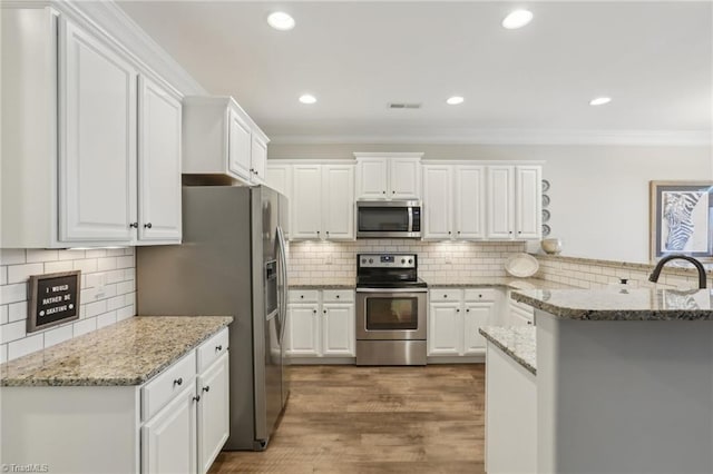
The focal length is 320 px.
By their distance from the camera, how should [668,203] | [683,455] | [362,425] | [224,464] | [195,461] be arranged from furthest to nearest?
1. [668,203]
2. [362,425]
3. [224,464]
4. [195,461]
5. [683,455]

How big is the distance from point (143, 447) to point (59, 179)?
112 cm

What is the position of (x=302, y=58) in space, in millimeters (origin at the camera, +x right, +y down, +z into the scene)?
(-400, -1322, 2391)

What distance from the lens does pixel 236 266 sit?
7.08ft

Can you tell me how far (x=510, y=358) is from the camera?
1.41 meters

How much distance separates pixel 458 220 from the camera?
3.90 meters

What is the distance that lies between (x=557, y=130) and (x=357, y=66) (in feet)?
10.2

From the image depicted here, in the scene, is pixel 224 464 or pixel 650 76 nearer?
pixel 224 464

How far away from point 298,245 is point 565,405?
3.53 m

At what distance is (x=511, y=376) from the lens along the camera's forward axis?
1396 mm

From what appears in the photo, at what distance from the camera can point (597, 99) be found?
3217 mm

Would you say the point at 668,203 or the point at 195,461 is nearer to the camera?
the point at 195,461

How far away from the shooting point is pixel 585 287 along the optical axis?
3102mm

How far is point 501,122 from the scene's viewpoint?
3.89 m

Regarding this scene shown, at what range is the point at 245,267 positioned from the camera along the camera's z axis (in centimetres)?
216

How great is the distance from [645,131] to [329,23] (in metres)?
4.56

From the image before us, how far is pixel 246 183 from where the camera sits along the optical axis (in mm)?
2725

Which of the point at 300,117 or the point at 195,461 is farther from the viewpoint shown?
the point at 300,117

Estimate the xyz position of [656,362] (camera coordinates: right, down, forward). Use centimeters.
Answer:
(89, 37, 96)

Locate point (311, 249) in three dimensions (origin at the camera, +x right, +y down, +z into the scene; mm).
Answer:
(-586, 166, 4195)

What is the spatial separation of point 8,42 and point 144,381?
1.41 meters

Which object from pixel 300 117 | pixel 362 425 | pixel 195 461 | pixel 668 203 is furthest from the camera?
pixel 668 203

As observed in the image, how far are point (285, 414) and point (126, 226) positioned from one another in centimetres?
196
